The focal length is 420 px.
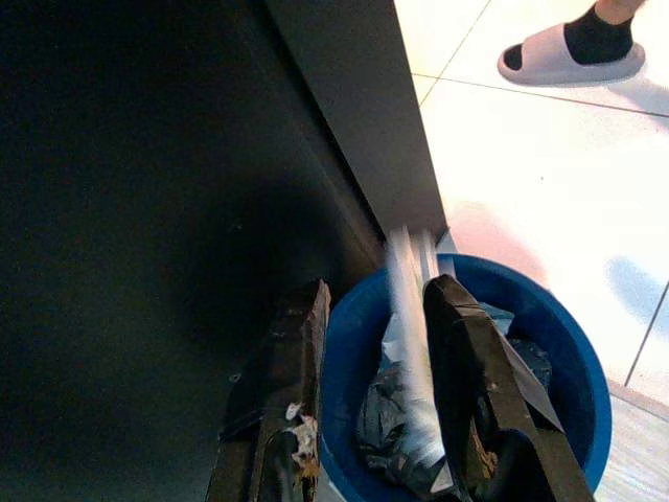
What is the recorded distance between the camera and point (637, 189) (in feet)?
2.376

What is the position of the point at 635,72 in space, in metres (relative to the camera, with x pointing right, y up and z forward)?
(0.586, 0.340, 0.829)

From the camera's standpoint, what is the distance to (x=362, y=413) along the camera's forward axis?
50.0 centimetres

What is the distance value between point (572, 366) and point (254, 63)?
411 mm

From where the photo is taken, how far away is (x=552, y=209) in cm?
75.8

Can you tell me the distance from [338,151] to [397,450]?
0.322m

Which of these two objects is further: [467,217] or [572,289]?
[467,217]

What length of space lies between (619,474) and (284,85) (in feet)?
2.009

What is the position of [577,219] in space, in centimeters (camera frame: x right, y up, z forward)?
(42.0, 4.8, 73.3)

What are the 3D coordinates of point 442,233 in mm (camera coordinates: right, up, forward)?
(171, 20, 678)

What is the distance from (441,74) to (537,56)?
21.0 centimetres

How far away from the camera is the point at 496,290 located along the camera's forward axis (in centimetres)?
50.5

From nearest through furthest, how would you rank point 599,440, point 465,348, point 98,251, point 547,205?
point 465,348, point 98,251, point 599,440, point 547,205

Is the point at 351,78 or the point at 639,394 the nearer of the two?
the point at 351,78

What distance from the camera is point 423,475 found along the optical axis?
0.442 meters

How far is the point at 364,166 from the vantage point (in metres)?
0.441

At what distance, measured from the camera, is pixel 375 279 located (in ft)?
1.652

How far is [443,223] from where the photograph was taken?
0.661m

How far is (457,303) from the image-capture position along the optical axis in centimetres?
8.5

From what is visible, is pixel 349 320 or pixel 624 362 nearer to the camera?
pixel 349 320

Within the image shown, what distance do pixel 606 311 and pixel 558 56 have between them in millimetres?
522

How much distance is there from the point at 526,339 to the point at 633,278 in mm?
291

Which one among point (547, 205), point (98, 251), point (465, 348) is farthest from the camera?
point (547, 205)
